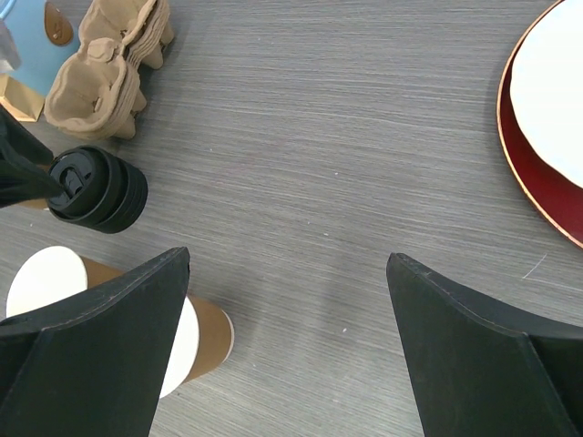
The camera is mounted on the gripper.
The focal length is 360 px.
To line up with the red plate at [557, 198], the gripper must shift right.
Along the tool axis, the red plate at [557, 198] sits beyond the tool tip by 11.1 centimetres.
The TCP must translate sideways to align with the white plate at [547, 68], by 21.7 centimetres to the right.
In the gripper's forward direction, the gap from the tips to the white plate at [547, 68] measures 20.6 centimetres.
